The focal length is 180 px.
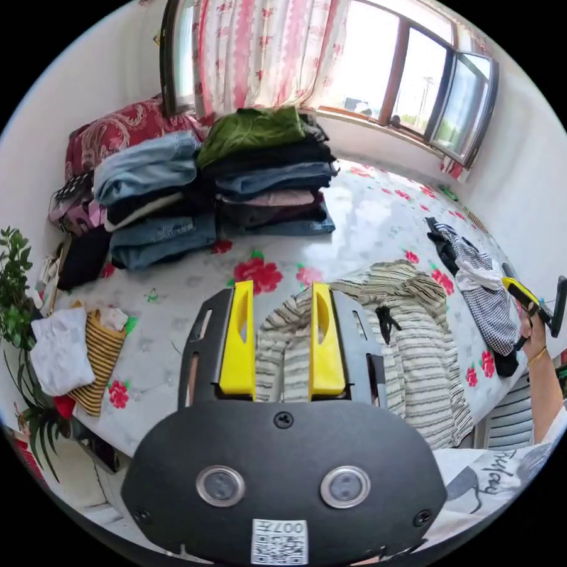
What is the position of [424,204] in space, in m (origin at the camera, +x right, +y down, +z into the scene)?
(0.978, -0.548, 0.919)

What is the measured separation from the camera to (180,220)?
0.43m

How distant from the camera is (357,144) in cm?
116.9

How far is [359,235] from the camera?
2.069 feet

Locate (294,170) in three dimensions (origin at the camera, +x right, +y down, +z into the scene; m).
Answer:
(0.028, -0.298, 0.413)

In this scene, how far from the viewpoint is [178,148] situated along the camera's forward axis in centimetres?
31.7

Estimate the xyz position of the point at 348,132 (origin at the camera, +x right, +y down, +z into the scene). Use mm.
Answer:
(543, -1270, 1110)

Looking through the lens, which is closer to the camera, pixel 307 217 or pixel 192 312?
pixel 192 312

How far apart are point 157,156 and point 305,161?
0.38 m

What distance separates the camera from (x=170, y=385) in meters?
0.31

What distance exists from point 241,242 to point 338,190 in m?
0.62

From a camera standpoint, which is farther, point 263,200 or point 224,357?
point 263,200

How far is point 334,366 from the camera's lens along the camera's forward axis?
0.07 metres

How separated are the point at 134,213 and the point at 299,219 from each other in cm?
53.6

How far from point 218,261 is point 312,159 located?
0.40m

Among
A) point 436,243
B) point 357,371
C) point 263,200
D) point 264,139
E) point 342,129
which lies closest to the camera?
point 357,371

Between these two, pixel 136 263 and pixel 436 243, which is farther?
pixel 436 243

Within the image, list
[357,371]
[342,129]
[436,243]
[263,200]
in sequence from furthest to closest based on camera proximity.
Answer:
[342,129]
[436,243]
[263,200]
[357,371]

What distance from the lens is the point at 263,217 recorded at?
1.659 feet

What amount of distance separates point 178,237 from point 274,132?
374 mm

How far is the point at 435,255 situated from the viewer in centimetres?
61.0

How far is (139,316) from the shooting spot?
397mm

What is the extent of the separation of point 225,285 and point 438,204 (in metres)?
1.60
